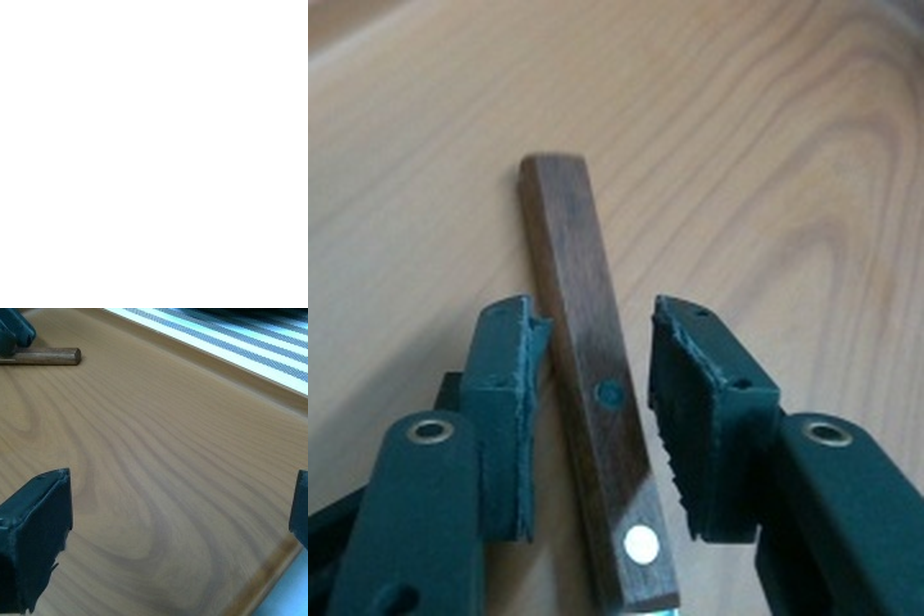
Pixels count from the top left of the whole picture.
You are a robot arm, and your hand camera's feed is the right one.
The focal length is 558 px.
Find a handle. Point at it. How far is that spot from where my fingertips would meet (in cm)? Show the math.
Where the fingertips would meet: pixel (595, 339), depth ~ 11.2 cm
Handle: pixel (578, 257), depth ~ 10.3 cm
Forward = object depth - fingertip depth = 10.3 - 11.2 = -0.9 cm
Right of the fingertips ~ -0.4 cm
Down from the fingertips ~ -1.6 cm
Total distance = sqrt(forward**2 + right**2 + down**2) = sqrt((-0.9)**2 + (-0.4)**2 + (-1.6)**2) = 1.9 cm
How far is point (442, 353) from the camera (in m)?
0.111
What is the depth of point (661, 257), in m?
0.141
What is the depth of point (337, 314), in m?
0.108
